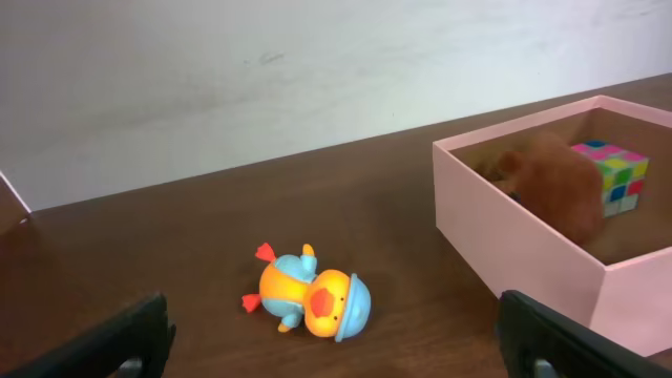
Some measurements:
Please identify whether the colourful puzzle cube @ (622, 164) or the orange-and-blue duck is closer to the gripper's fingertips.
The orange-and-blue duck
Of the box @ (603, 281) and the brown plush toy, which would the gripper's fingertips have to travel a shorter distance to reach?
The box
